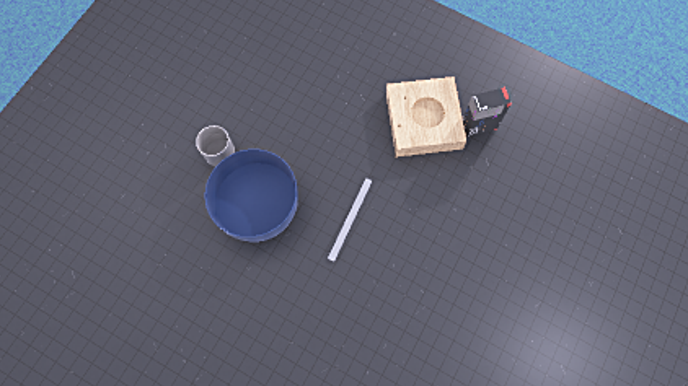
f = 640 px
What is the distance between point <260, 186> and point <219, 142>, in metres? 0.101
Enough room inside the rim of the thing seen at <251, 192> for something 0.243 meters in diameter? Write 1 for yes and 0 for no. 0
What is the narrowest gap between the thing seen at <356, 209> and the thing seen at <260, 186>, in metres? 0.074
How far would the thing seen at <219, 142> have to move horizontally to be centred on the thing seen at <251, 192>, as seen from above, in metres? 0.102
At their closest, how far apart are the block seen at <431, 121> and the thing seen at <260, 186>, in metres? 0.162
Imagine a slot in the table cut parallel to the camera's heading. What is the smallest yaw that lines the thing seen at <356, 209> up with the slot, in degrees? 30
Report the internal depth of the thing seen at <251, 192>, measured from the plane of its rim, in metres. 0.052
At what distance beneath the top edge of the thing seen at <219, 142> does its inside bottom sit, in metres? 0.054
